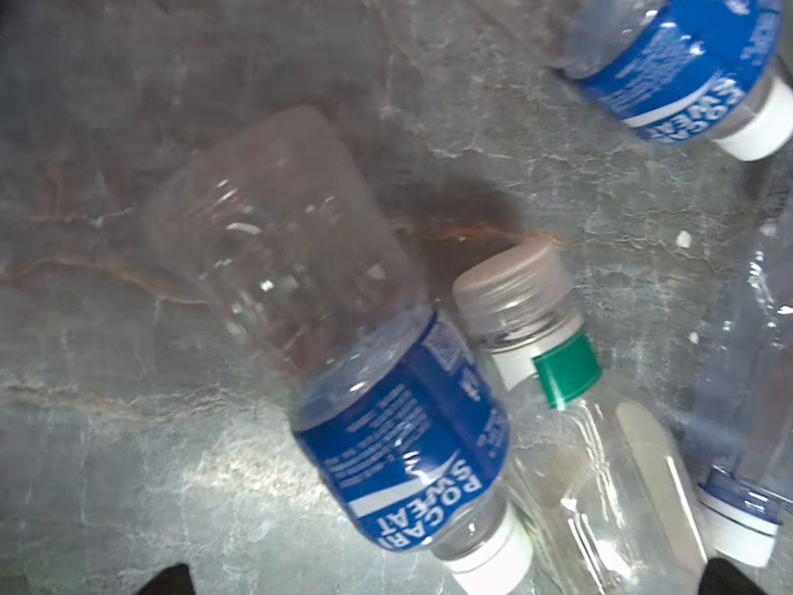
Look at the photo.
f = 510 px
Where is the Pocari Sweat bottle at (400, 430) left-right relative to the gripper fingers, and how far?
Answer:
left: 0.5 inches
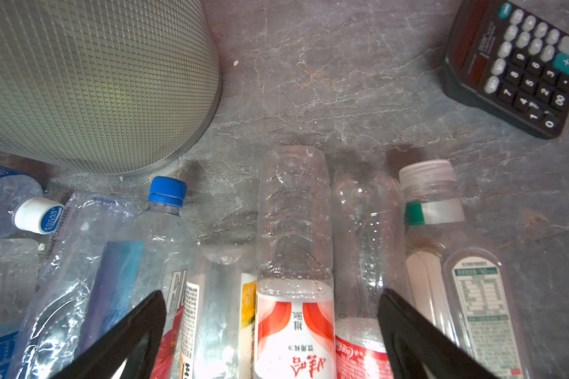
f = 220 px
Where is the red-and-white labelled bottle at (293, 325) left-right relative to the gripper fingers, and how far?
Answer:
right: 0.6 inches
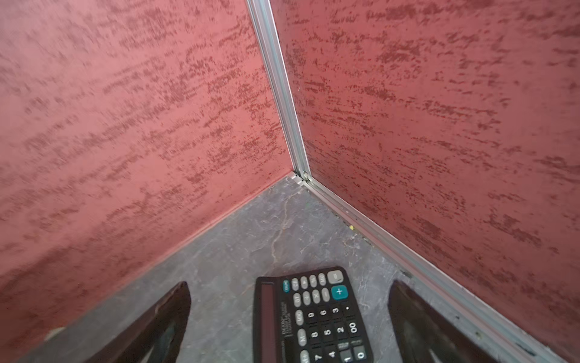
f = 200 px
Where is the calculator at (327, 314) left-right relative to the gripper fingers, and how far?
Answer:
right: 2.2 inches
